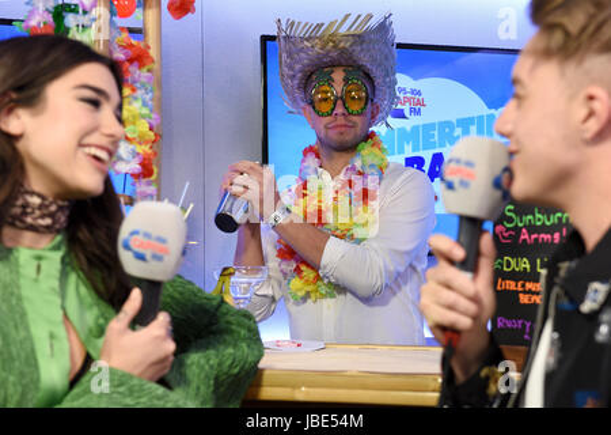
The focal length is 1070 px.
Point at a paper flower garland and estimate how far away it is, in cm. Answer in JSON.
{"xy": [136, 113], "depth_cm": 231.3}
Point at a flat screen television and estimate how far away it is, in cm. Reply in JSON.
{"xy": [416, 117], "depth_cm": 323.3}
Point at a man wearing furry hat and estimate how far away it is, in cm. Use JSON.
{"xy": [340, 196], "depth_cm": 250.4}
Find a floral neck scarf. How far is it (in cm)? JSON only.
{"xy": [333, 210], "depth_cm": 250.3}
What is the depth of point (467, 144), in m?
1.533
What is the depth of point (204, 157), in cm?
317.9
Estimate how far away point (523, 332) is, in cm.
200.0
